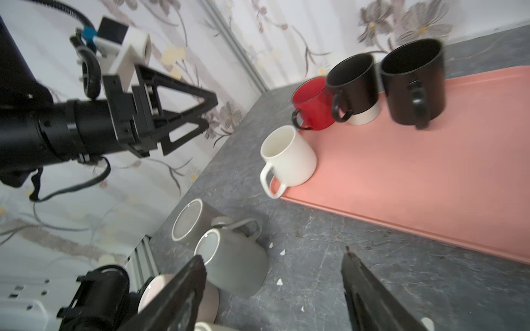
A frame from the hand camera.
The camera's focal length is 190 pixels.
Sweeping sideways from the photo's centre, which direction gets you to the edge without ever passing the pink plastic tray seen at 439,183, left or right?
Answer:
left
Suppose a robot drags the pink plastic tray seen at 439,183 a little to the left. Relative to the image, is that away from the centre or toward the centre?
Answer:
toward the centre
